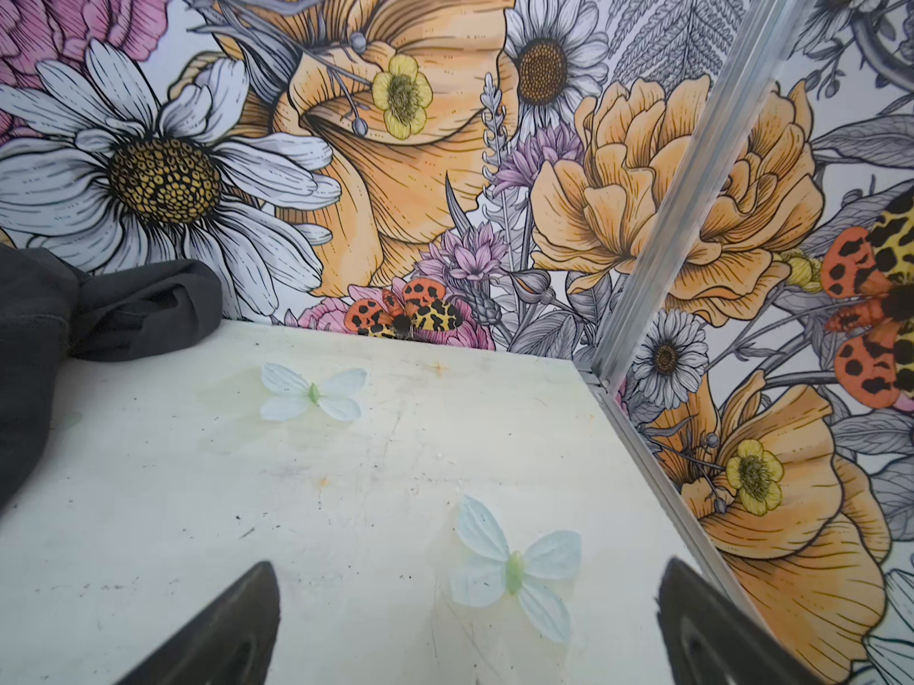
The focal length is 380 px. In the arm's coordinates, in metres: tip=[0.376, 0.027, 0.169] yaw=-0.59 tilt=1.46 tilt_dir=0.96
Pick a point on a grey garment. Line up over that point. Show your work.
Grey garment: at (20, 310)
Going straight down, the gripper lands: below the image
Gap right in the image ≈ -0.283 m
Gap up in the image ≈ 0.180 m
Image right, in the arm's axes = (cos(yaw), sin(yaw)) = (cos(-0.59), sin(-0.59)) = (0.831, -0.556)
Image up, in the arm's axes = (-sin(yaw), cos(yaw)) = (0.556, 0.831)
Move = gap right × image right + gap up × image up = -0.283 × (0.831, -0.556) + 0.180 × (0.556, 0.831) = (-0.135, 0.307) m
Target = tip + move = (0.376, 0.027) + (-0.135, 0.307) = (0.241, 0.334) m
Distance to move = √((-0.135)² + 0.307²) = 0.335 m
Lined up before moving (within 0.02 m)? 0.335 ≥ 0.02, so no
